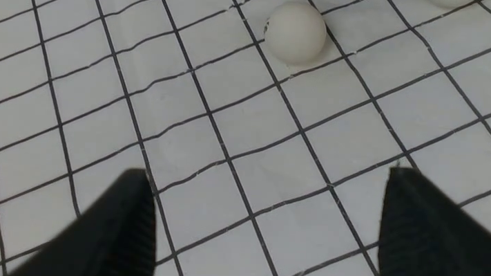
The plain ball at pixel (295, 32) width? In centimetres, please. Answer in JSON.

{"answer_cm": 3.9}

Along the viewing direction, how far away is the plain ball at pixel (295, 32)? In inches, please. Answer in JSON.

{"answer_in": 15.1}

